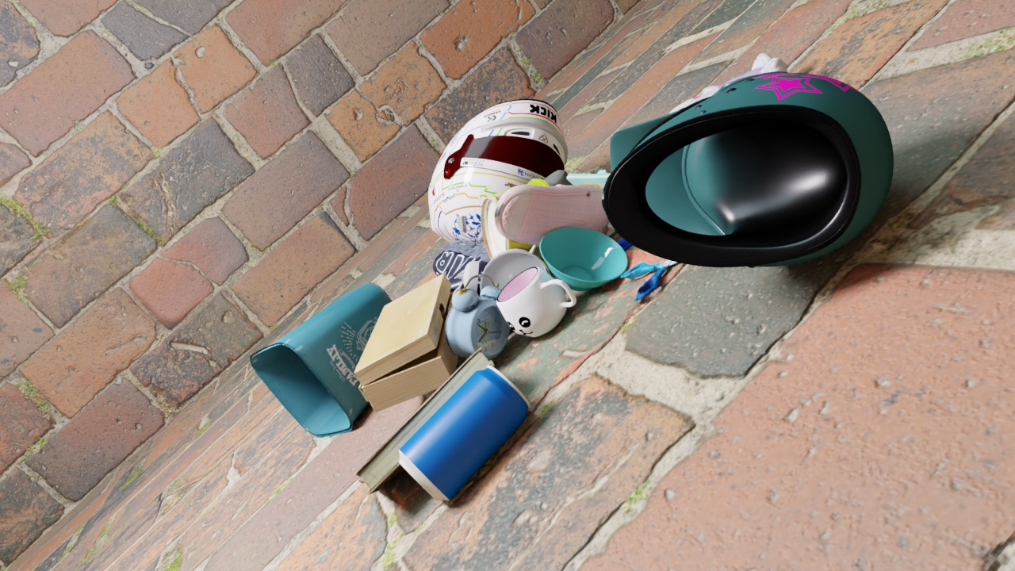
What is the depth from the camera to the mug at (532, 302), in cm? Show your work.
Opposite edges: (515, 332), (565, 282)
Real size across the line of sight ≈ 9.5 cm
Size in pixels = √((565 - 515)² + (332 - 282)²) = 71 px
Focal length ≈ 730 px
Distance = focal length × real size / size in pixels = 730 × 9.5 / 71 = 97.7 cm
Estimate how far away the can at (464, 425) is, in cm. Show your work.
Opposite edges: (513, 384), (417, 483)
Real size across the line of sight ≈ 15.5 cm
Size in pixels = √((513 - 417)² + (483 - 384)²) = 138 px
Distance = focal length × real size / size in pixels = 730 × 15.5 / 138 = 82.0 cm
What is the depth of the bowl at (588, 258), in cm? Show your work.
Opposite edges: (541, 257), (627, 257)
Real size across the line of sight ≈ 11.8 cm
Size in pixels = 627 - 541 = 86 px
Distance = focal length × real size / size in pixels = 730 × 11.8 / 86 = 100.2 cm
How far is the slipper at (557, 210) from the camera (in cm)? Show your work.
Opposite edges: (496, 220), (608, 220)
Real size across the line of sight ≈ 16.3 cm
Size in pixels = 608 - 496 = 112 px
Distance = focal length × real size / size in pixels = 730 × 16.3 / 112 = 106.2 cm
